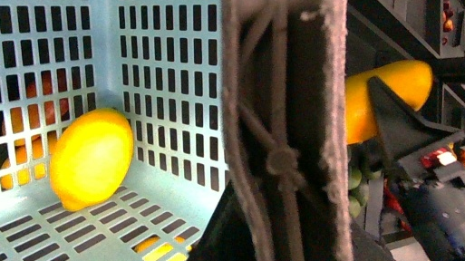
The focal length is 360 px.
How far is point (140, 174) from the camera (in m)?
0.342
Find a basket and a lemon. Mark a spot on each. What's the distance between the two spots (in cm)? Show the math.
Basket: at (159, 43), depth: about 30.1 cm
Lemon: at (92, 156), depth: about 29.5 cm
Offset across the image: about 10.8 cm
Depth offset = 30.1 - 29.5 = 0.6 cm
Straight-line distance = sqrt(offset across the image^2 + depth offset^2) = sqrt(10.8^2 + 0.6^2) = 10.8 cm
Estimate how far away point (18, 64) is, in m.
0.285
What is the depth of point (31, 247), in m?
0.260
